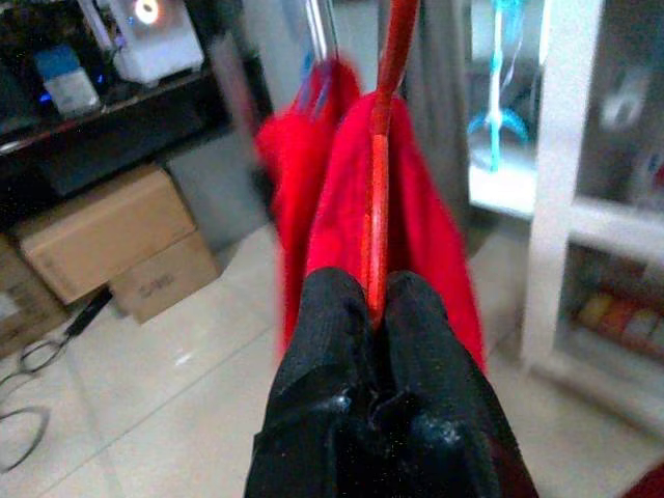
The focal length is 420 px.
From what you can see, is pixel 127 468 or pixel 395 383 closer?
pixel 395 383

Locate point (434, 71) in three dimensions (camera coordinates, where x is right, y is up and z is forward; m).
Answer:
(0.234, 0.386, 0.929)

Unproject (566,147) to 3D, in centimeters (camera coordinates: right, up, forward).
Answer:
(35.0, 14.2, 61.1)

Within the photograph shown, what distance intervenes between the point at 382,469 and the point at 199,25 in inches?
51.32

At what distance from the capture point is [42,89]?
105.0 cm

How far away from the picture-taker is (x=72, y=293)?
1.153 meters

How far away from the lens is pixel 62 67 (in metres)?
1.043

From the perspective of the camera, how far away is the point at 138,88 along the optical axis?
1132 mm

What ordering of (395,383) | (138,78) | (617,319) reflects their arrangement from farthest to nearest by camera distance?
1. (138,78)
2. (617,319)
3. (395,383)

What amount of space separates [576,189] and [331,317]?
2.262 ft

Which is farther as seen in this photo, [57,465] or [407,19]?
[57,465]

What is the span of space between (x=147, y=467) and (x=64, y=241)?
2.005 ft

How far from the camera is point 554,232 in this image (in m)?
0.706

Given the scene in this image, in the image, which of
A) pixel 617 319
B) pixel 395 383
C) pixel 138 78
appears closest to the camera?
pixel 395 383

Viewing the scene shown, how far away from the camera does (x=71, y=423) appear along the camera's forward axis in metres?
1.054

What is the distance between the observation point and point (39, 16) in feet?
3.569

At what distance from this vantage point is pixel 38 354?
1299 millimetres

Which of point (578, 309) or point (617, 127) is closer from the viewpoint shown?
point (617, 127)

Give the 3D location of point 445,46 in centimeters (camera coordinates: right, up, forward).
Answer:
(25.3, 43.2, 90.7)

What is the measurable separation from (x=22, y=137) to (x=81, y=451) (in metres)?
0.758

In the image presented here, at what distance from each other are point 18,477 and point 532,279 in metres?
1.216

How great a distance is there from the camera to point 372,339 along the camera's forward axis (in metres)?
0.073

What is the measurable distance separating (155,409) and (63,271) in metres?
0.450
